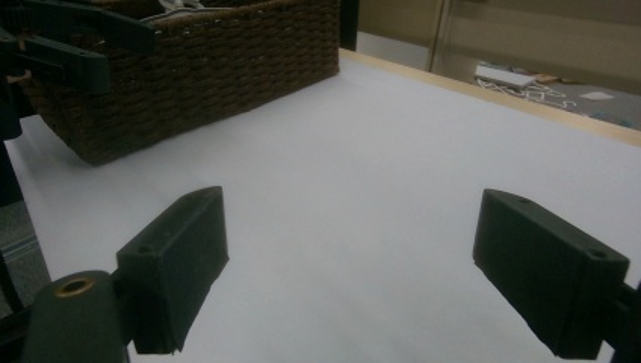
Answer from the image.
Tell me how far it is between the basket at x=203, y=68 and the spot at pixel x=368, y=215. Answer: 255 mm.
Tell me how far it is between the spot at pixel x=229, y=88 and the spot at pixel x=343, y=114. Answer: 148 mm.
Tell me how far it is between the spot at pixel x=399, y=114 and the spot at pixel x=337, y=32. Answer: 179 mm.
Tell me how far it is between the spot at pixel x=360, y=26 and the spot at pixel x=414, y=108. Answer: 1879 mm.
